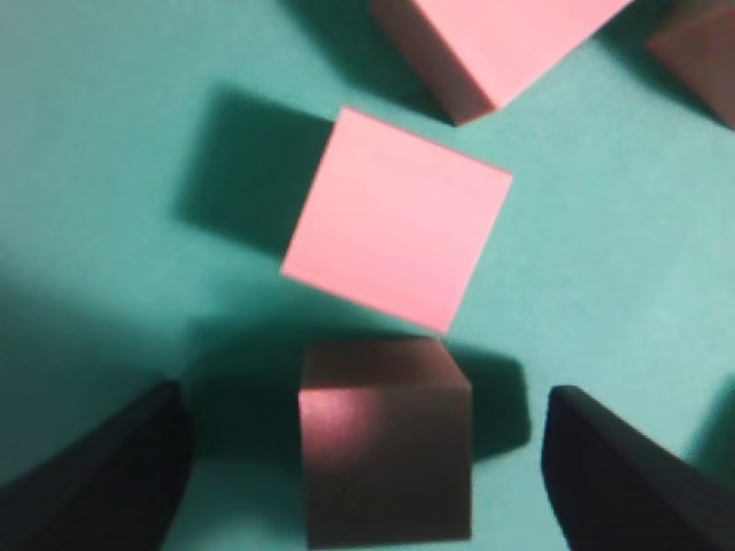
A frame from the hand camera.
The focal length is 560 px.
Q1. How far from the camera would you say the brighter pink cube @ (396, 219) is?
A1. 9.3cm

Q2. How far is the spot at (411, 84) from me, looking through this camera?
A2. 11.9cm

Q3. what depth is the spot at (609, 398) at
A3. 13.2cm

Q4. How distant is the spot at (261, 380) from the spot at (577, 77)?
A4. 9.6cm

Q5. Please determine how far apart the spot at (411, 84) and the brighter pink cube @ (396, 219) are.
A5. 4.0cm

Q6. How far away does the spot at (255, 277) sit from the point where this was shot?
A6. 12.3cm

